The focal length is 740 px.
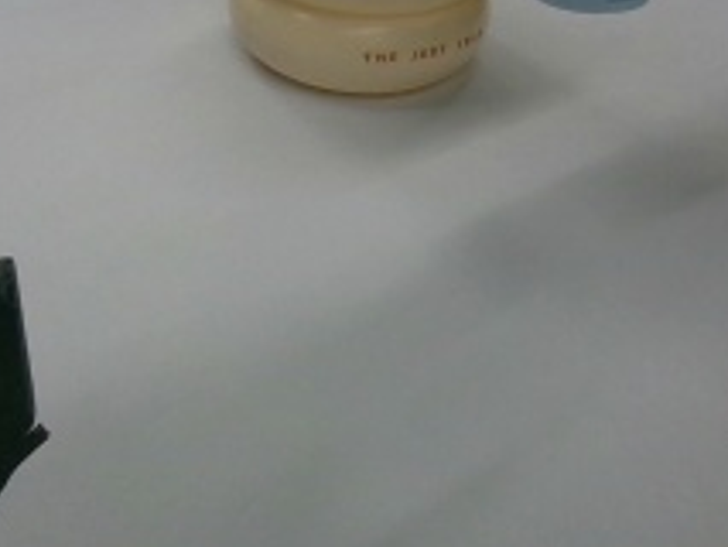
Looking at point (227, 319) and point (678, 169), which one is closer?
point (227, 319)

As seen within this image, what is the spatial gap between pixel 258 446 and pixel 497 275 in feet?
0.288

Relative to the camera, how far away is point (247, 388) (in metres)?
0.184

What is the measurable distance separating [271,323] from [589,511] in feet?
0.293

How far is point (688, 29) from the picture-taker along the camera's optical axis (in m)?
0.342

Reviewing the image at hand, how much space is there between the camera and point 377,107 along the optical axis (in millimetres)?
274

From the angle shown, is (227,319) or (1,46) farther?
(1,46)

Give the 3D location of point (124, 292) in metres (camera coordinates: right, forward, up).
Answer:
(-0.066, 0.201, -0.005)

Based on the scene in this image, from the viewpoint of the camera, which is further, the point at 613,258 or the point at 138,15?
the point at 138,15

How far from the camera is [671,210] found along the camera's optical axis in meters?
0.249

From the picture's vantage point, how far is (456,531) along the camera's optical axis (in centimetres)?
16.4

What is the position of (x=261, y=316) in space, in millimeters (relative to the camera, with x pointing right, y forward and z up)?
(-28, 200, -11)

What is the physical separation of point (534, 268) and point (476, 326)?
0.032 m

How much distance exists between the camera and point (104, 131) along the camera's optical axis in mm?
250

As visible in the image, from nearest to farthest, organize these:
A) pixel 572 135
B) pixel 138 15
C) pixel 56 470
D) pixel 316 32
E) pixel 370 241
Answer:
pixel 56 470
pixel 370 241
pixel 316 32
pixel 572 135
pixel 138 15

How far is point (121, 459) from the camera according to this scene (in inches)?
6.58

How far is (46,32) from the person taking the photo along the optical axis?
29.2cm

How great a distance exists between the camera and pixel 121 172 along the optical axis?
0.235 metres

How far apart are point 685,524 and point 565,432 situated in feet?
0.103

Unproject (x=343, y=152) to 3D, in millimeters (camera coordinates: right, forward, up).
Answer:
(-7, 254, 42)

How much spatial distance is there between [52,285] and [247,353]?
0.059 m

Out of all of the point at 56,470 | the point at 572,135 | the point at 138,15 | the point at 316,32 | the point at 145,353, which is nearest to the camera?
the point at 56,470

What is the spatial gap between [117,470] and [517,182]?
15.5 centimetres
